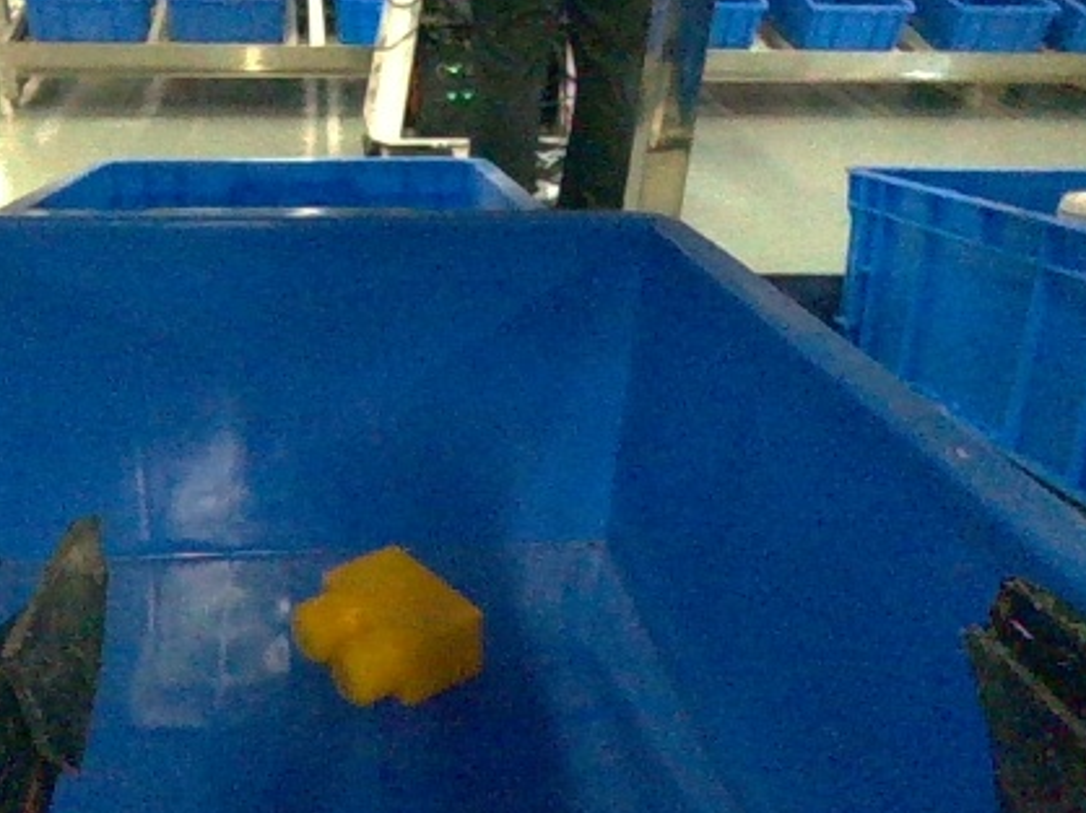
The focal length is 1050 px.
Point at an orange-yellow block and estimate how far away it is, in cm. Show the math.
Position in the image: (393, 632)
Endpoints: (329, 571), (445, 687)
Apparent span = sqrt((445 - 329)^2 + (687 - 571)^2) = 164 px
Real span: about 7.0 cm
Distance from the camera = focal length * real span / apparent span = 1050 * 7.0 / 164 = 44.8 cm
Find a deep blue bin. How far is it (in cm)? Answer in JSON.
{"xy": [705, 777], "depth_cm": 38.1}
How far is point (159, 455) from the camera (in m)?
0.49
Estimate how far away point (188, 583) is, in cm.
49.0
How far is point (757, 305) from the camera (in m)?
0.37
